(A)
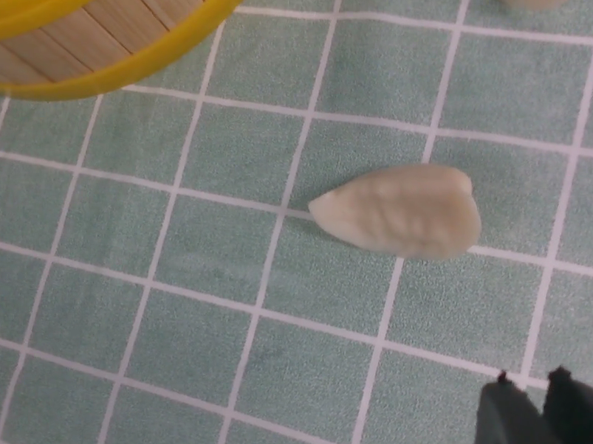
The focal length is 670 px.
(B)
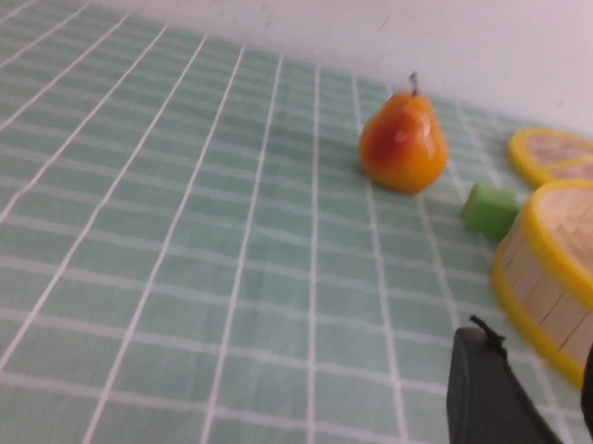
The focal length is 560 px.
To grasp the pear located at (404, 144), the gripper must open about 7cm.
